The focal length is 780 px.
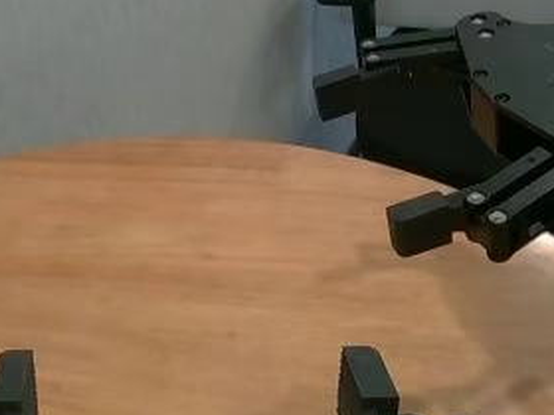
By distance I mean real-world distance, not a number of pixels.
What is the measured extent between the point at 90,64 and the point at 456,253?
0.478 meters

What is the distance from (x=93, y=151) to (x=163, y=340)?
186 mm

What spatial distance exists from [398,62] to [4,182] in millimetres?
293

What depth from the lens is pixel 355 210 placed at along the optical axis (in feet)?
1.518

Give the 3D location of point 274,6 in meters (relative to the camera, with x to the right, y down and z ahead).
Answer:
(-0.006, -0.318, 1.232)

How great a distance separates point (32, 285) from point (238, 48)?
770mm

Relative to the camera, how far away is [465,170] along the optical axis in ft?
3.558

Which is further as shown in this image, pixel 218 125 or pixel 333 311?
pixel 218 125

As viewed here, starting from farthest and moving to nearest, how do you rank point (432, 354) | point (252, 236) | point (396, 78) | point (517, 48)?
1. point (252, 236)
2. point (432, 354)
3. point (396, 78)
4. point (517, 48)

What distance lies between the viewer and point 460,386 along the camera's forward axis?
0.361m

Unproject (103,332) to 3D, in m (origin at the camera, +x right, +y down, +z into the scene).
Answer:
(-0.087, 0.063, 0.387)

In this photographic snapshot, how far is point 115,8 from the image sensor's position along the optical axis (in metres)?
0.798

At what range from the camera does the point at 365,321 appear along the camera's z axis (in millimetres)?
393

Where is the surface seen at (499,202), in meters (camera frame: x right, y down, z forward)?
(0.068, -0.002, 0.256)

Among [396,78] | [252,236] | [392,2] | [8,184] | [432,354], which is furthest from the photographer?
[392,2]

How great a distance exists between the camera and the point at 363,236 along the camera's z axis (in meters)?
0.444

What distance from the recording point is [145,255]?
43.3 cm

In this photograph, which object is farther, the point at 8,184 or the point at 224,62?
the point at 224,62

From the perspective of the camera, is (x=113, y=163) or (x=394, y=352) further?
(x=113, y=163)

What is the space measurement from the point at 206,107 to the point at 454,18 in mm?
517

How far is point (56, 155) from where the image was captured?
0.520 metres

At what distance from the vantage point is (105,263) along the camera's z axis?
42.9 cm
